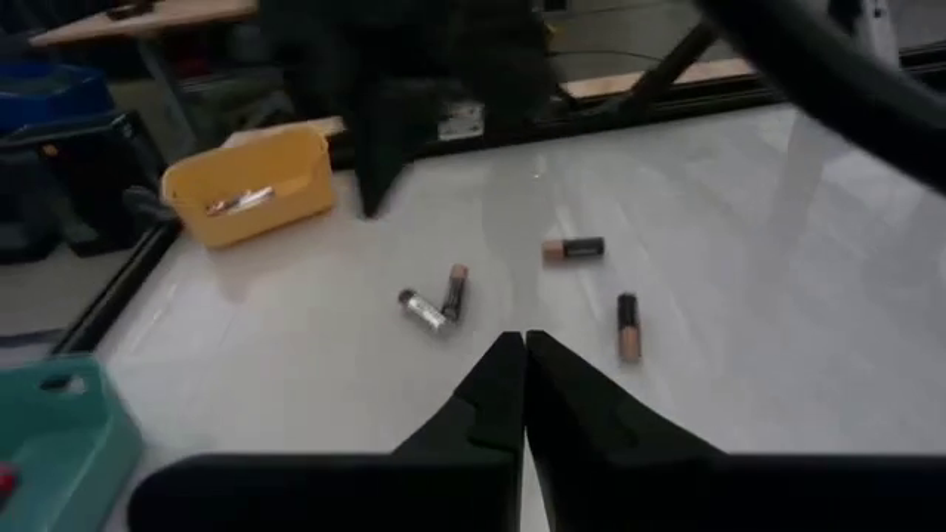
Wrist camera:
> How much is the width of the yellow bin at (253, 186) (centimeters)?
Probably around 14.6 centimeters.
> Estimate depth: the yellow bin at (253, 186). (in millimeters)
Roughly 524 millimeters from the viewpoint.
